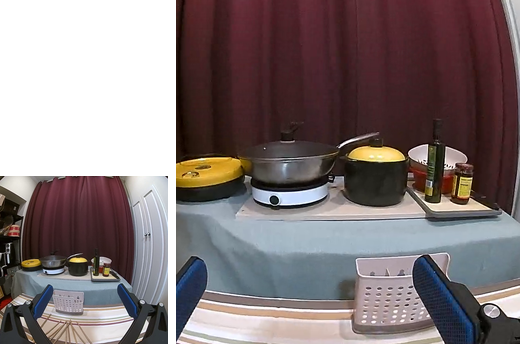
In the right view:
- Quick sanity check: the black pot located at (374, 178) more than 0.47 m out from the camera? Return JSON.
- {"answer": true}
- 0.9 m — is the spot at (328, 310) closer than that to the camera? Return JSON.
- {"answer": true}
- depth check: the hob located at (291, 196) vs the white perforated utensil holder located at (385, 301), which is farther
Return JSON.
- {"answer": "hob"}
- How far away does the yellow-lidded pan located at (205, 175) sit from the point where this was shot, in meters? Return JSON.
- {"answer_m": 0.681}
